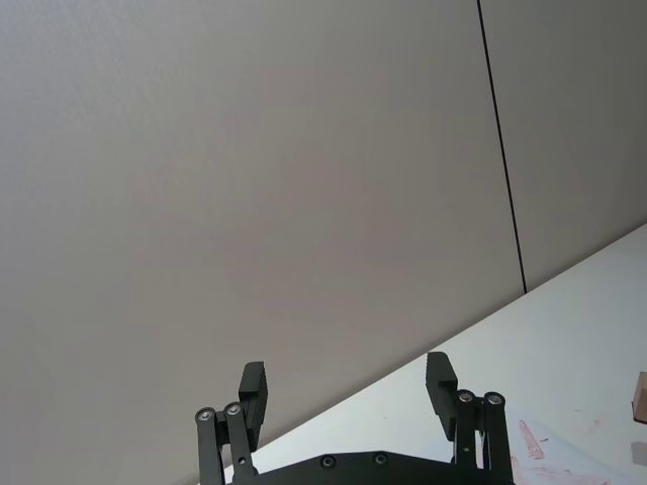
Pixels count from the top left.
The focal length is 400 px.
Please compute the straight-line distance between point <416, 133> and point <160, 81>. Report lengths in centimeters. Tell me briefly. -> approx 26.4 centimetres
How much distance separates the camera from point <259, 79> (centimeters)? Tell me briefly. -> 35.6 centimetres, roughly.
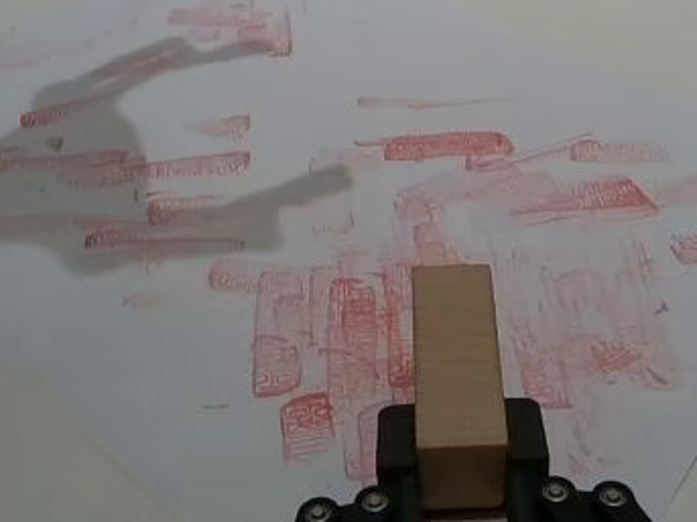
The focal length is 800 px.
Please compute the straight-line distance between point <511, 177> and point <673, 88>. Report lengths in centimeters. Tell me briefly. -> approx 7.1 centimetres
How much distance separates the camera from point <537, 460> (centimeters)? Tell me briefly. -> 15.5 centimetres, roughly.
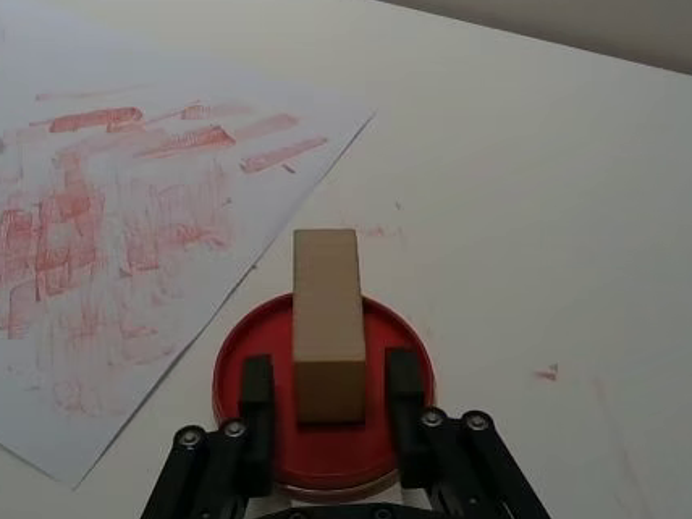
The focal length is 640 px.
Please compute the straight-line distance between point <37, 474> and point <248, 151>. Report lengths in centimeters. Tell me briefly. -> approx 15.2 centimetres
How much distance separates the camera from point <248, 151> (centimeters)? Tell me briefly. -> 28.1 centimetres, roughly.
